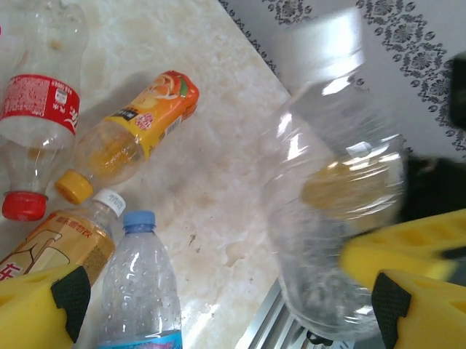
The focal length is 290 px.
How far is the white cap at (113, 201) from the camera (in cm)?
28.0
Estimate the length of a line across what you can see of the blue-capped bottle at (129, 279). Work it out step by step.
True size ≈ 7.0 cm
Edges: (104, 279), (175, 279)
Apparent size = 175 - 104 = 71 px
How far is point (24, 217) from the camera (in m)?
0.237
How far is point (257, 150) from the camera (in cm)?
47.9
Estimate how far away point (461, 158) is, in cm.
55.2
